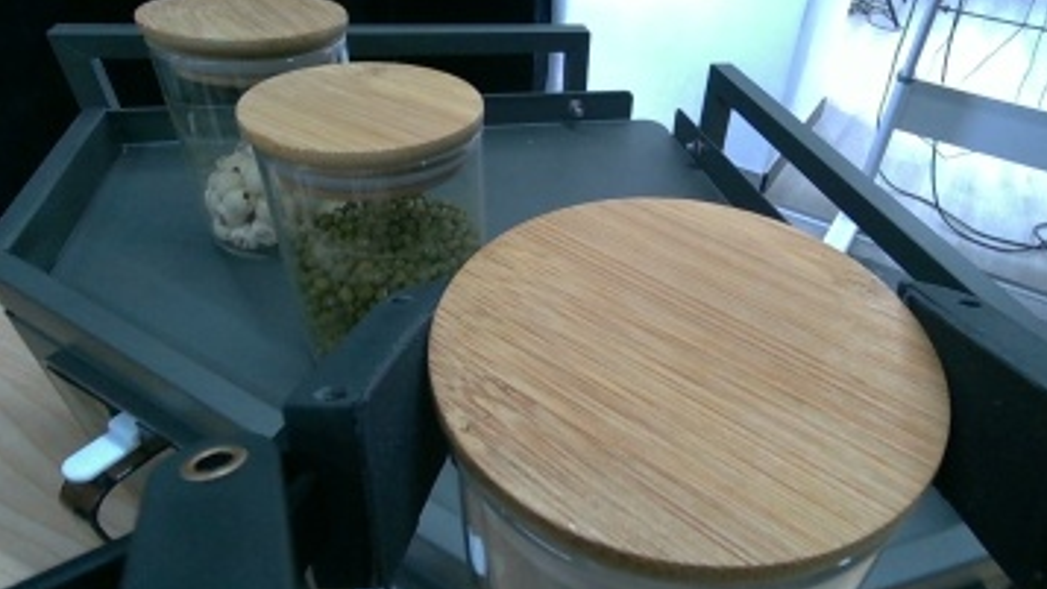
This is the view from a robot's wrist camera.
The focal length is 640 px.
If the green jar rolls and bumps the lid, does the lid get pushed right or left as the camera sees it?
A) left B) right
B
Compared with the right side of the image, does the left side show less or more of the green jar?
A) less B) more
B
Which would a lidar pulse from the camera bounce back from sooner: the green jar or the lid?
A) the green jar B) the lid
B
Sliding the lid straight sideways out of the frame, which way is the shorter trip, left or right?
A) right B) left
A
Suppose the green jar and the lid were aligned directly in front of the lens, one behind the other. Which would hide the other, the green jar or the lid?
A) the green jar B) the lid
B
